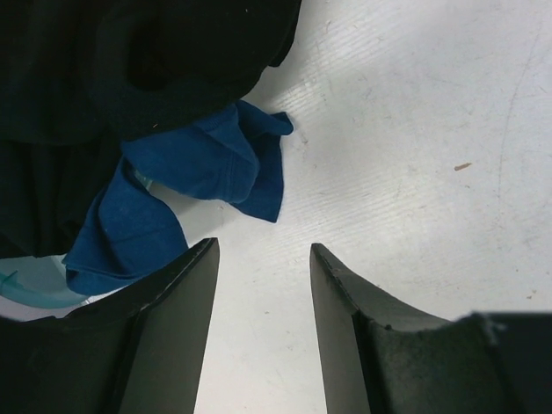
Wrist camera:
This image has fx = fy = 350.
[request] Estimate depth: the surface at (75, 90).
[reply] about 0.184m
[request] Estimate depth: the blue shirt seen at (197, 163).
[reply] about 0.221m
[request] Estimate depth: the surface at (406, 334).
[reply] about 0.043m
[request] Estimate depth: the surface at (246, 320).
[reply] about 0.351m
